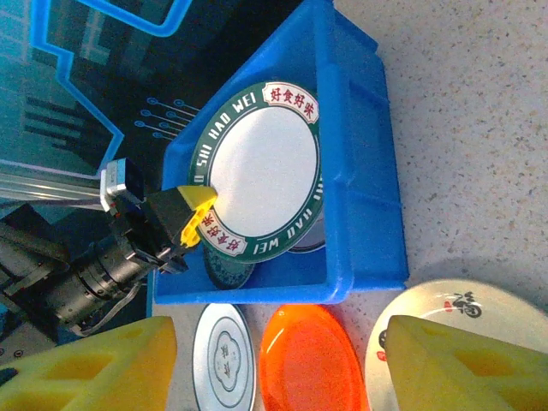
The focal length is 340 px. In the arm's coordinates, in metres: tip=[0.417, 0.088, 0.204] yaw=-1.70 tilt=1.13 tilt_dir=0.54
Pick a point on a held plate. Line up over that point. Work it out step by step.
Held plate: pixel (261, 167)
Where the gripper would land: (529, 325)
Offset right in the picture ~ -0.173 m
Offset up in the picture ~ 0.150 m
Picture right, in the arm's axes = (cos(yaw), sin(yaw)) = (cos(-1.70), sin(-1.70)) = (-0.129, -0.992)
Picture up, in the arm's axes = (-sin(yaw), cos(yaw)) = (0.992, -0.129)
Move = offset right * picture right + offset up * picture up = -0.173 * (-0.129, -0.992) + 0.150 * (0.992, -0.129) = (0.171, 0.152) m
Goal = tip + move = (0.417, 0.088) + (0.171, 0.152) = (0.588, 0.240) m
Length of the move = sqrt(0.171**2 + 0.152**2) = 0.229 m
Lined up before the move (within 0.02 m)? 0.229 >= 0.02, so no
